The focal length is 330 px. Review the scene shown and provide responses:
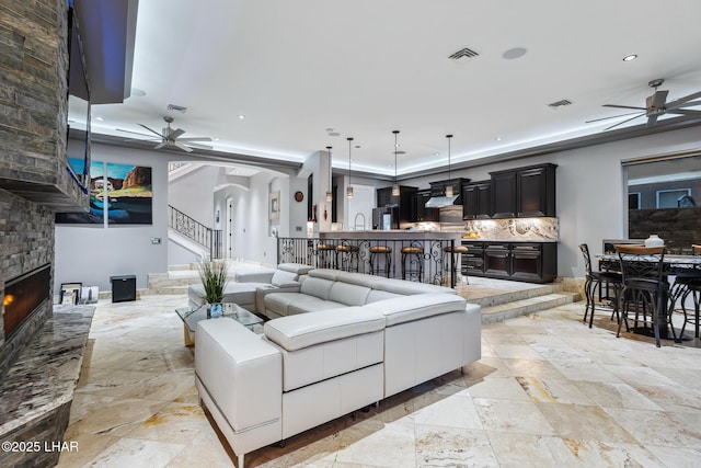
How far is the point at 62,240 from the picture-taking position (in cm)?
632

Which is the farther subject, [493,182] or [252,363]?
[493,182]

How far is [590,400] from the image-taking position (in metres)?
2.69

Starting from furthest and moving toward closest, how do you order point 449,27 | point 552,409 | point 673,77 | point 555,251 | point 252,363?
1. point 555,251
2. point 673,77
3. point 449,27
4. point 552,409
5. point 252,363

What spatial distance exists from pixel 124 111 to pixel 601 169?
8.75 meters

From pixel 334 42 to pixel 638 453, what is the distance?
4.15m

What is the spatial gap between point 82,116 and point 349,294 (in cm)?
329

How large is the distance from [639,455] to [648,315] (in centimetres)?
440

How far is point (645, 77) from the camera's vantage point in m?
4.27

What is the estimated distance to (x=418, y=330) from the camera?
263 cm

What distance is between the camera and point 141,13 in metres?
3.06

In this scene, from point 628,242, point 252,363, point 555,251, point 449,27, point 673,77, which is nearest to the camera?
point 252,363

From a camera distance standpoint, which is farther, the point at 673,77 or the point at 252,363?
the point at 673,77

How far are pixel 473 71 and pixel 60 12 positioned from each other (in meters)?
3.96

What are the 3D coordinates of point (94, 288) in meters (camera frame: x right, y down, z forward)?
(-4.79, 1.03, 6.25)

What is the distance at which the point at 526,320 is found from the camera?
5.22 metres

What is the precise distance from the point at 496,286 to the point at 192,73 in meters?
6.24

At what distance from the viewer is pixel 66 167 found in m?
2.35

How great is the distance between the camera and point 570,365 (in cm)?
342

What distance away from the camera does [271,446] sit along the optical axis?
2059 mm

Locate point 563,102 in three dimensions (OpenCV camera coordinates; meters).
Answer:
(3.27, -2.02, 5.12)

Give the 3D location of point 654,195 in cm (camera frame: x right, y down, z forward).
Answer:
(566, -71, 621)
